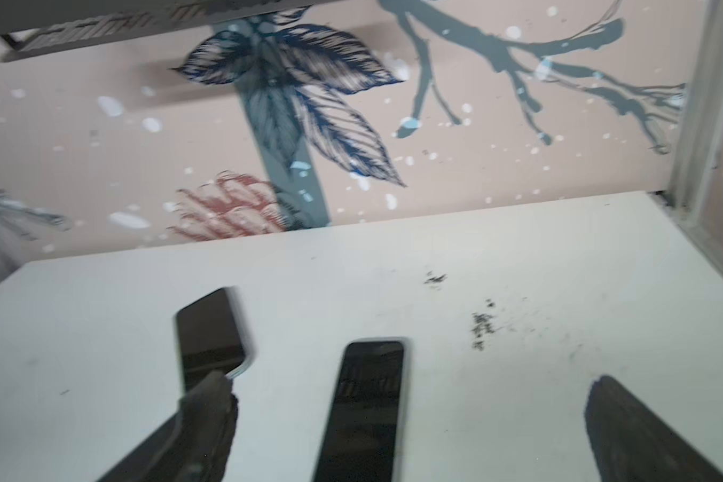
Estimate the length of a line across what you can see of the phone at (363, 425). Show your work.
Actual size ≈ 6.9 cm
Endpoints: (327, 422), (397, 429)
Size in the image = √((397 − 327)² + (429 − 422)²) = 70 px
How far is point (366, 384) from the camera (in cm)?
37.3
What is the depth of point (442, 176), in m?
0.592
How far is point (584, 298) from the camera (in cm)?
42.2
